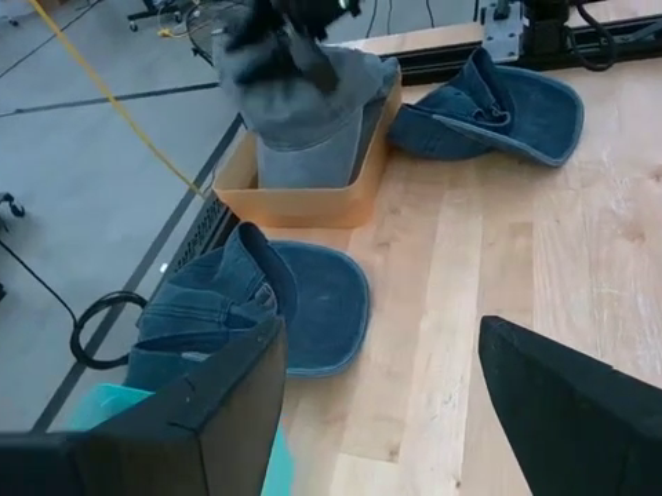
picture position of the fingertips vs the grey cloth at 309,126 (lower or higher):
Lower
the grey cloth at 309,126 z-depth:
19 inches
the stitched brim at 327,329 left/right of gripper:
Left
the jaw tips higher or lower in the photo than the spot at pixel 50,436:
Higher
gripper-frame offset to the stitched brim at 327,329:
Left by 1 inch, down by 6 inches, forward by 11 inches
